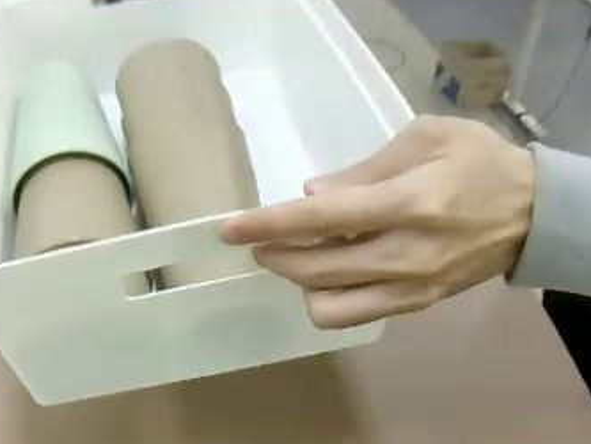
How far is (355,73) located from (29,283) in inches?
9.76

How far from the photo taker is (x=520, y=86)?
266.2cm

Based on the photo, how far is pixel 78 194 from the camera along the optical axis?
1.190 ft

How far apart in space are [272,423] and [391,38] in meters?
2.779

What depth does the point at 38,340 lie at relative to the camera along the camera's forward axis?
318 mm

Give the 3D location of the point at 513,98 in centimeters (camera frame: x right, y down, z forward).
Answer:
(95.3, -55.1, 266.7)

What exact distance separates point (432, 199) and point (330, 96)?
0.671 ft

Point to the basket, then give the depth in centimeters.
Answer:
[165,340], 34.5 centimeters

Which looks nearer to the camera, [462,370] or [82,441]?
[82,441]

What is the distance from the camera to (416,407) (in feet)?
1.795

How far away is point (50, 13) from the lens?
52.2 centimetres

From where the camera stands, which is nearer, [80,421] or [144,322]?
[144,322]

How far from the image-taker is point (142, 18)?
1.818 ft

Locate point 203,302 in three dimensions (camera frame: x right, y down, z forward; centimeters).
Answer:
(-4.8, 4.2, 33.0)

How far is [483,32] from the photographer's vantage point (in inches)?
126.32

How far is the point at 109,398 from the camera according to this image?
52.5 centimetres

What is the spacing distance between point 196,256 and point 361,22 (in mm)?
3042

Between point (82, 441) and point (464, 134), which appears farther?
point (82, 441)
